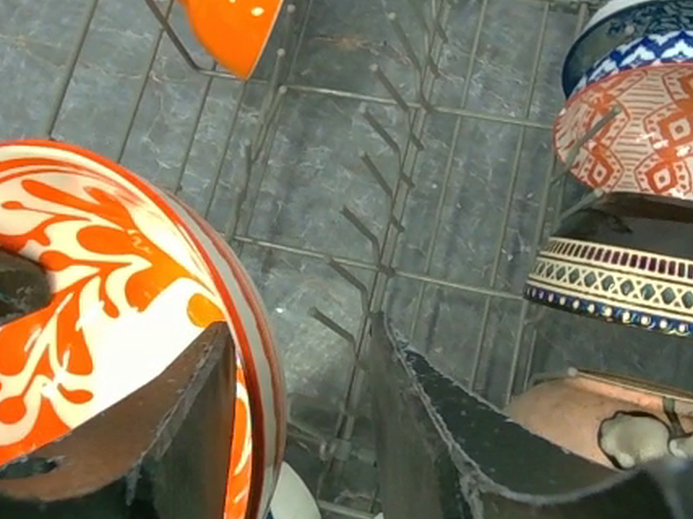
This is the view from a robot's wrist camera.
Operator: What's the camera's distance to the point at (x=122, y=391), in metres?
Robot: 0.193 m
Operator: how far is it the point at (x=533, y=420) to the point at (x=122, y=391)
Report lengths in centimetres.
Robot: 18.7 cm
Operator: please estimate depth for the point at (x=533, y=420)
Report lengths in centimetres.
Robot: 30.9 cm
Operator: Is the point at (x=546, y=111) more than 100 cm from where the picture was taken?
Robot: no
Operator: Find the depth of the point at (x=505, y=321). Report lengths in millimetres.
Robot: 443 mm
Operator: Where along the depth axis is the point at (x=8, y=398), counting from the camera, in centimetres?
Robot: 19.2 cm
